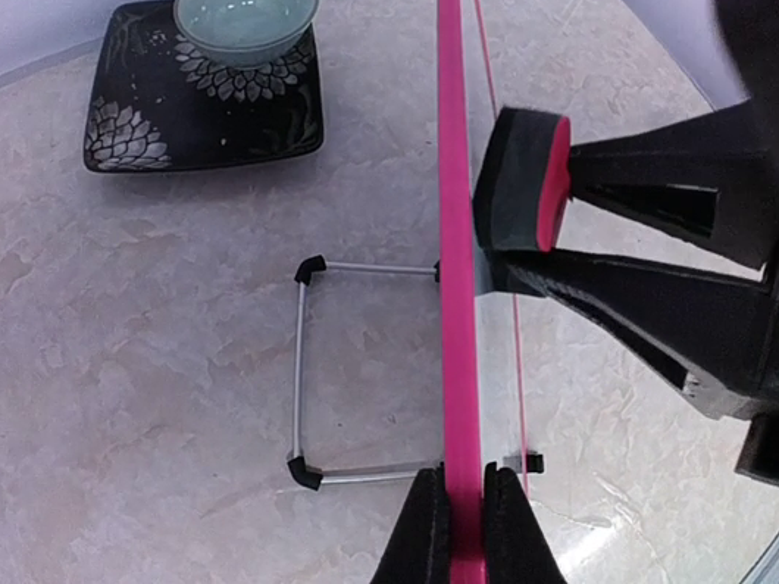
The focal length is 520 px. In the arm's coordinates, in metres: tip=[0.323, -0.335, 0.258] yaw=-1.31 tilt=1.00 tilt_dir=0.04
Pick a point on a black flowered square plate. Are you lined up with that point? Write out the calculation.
Black flowered square plate: pixel (171, 109)
Going straight down, the gripper lands at: (465, 488)
Offset right in the image ~ -0.167 m
Offset up in the image ~ 0.269 m
Image right, in the arm's axes = (cos(yaw), sin(yaw)) = (cos(-1.31), sin(-1.31)) = (0.258, -0.966)
Image up, in the arm's axes = (-sin(yaw), cos(yaw)) = (0.966, 0.258)
Move = offset right * image right + offset up * image up = -0.167 * (0.258, -0.966) + 0.269 * (0.966, 0.258) = (0.217, 0.231) m
Target = tip + move = (0.323, -0.335) + (0.217, 0.231) = (0.540, -0.104) m
Length of the move = sqrt(0.217**2 + 0.231**2) = 0.317 m
Lined up (within 0.02 m)? 0.317 >= 0.02, so no
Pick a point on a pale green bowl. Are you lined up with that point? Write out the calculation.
Pale green bowl: pixel (246, 9)
Going straight down, the gripper lands at: (465, 488)
Offset right in the image ~ -0.126 m
Offset up in the image ~ 0.364 m
Image right, in the arm's axes = (cos(yaw), sin(yaw)) = (cos(-1.31), sin(-1.31)) = (0.258, -0.966)
Image up, in the arm's axes = (-sin(yaw), cos(yaw)) = (0.966, 0.258)
Move = offset right * image right + offset up * image up = -0.126 * (0.258, -0.966) + 0.364 * (0.966, 0.258) = (0.319, 0.216) m
Target = tip + move = (0.323, -0.335) + (0.319, 0.216) = (0.642, -0.119) m
Length of the move = sqrt(0.319**2 + 0.216**2) = 0.385 m
Lined up (within 0.02 m)? 0.385 >= 0.02, so no
